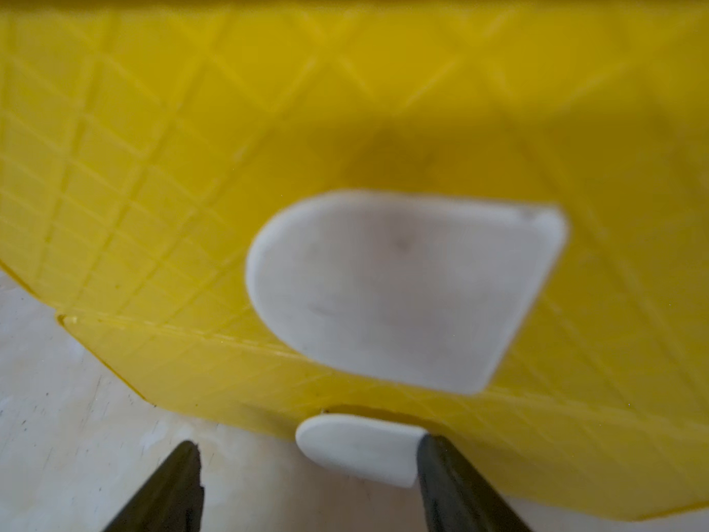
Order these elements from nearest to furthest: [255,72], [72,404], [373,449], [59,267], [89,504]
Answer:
1. [255,72]
2. [59,267]
3. [373,449]
4. [89,504]
5. [72,404]

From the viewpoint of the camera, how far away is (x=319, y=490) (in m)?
0.136

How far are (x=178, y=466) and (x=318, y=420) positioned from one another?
3.7 cm

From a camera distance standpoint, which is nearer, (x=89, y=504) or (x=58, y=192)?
(x=58, y=192)

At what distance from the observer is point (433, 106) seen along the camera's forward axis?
0.039 meters

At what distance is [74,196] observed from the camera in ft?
0.179

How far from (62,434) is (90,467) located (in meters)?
0.023

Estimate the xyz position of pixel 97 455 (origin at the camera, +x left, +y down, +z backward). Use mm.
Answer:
(111, 77, -137)

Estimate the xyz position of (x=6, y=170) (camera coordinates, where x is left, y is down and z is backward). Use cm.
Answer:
(6.1, -1.6, -5.3)

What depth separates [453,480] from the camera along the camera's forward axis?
8.1 cm

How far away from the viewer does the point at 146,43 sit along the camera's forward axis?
0.036 metres

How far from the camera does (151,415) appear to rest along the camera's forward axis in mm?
149

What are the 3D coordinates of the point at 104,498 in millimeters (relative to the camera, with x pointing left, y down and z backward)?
(101, 88, -128)

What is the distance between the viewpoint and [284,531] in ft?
0.416

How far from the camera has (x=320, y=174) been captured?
4.4 centimetres

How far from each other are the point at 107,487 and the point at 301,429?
9.9 centimetres

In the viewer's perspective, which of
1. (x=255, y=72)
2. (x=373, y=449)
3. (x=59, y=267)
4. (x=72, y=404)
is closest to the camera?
(x=255, y=72)

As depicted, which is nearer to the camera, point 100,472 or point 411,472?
point 411,472

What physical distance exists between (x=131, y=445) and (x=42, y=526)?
1.47 inches

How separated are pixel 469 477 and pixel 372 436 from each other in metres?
0.028

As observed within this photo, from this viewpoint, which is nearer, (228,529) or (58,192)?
(58,192)

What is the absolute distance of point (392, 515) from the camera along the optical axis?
13.3 cm

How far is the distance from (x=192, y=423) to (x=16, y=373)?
102 millimetres
